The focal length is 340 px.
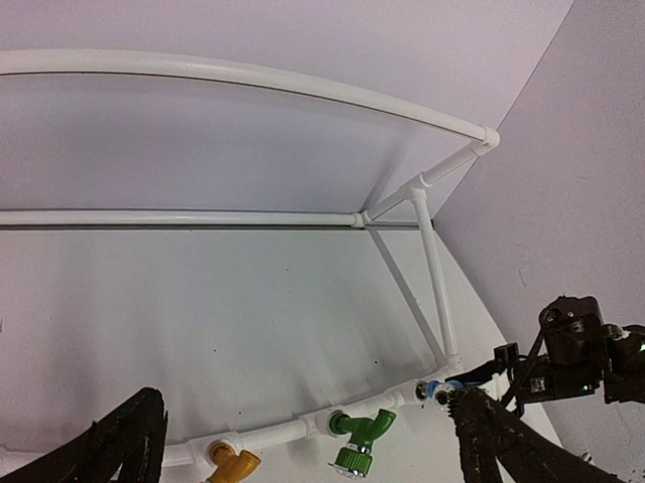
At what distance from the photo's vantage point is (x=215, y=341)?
1.532 ft

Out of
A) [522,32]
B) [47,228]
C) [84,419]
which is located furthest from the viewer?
[522,32]

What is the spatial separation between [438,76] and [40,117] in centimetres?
69.2

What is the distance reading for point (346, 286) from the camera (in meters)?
0.638

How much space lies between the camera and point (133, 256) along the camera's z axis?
20.18 inches

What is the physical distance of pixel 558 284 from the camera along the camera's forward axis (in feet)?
2.004

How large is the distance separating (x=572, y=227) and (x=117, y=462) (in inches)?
31.33

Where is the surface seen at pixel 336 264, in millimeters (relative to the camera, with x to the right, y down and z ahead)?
(44, 57, 672)

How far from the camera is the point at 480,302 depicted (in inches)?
29.42

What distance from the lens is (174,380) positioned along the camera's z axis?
403 millimetres

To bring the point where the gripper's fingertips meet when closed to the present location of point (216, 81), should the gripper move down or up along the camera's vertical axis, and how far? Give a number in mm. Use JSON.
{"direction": "up", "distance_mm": 194}

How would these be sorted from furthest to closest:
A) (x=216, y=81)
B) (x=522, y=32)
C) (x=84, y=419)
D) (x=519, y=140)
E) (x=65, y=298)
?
(x=519, y=140) > (x=522, y=32) > (x=65, y=298) > (x=84, y=419) > (x=216, y=81)

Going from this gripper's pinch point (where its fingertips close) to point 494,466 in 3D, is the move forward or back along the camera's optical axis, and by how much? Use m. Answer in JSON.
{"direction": "back", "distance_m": 0.020}

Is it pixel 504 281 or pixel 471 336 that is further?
pixel 504 281

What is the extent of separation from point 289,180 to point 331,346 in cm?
32.3

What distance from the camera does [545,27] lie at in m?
0.543

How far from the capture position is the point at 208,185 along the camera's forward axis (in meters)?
0.601

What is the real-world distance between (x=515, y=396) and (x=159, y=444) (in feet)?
1.311

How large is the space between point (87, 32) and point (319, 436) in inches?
24.84

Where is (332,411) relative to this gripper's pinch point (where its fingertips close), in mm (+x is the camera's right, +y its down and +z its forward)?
(23, 170, 300)

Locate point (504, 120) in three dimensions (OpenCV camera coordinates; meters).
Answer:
(0.470, -0.284, 0.726)

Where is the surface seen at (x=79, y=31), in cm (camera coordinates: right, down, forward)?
(-31.0, -26.9, 32.4)

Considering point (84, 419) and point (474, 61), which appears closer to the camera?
point (84, 419)

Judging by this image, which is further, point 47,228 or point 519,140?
point 519,140

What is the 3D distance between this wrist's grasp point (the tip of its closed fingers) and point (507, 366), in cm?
36.1

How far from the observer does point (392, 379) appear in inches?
20.57

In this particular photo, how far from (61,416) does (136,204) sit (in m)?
0.388
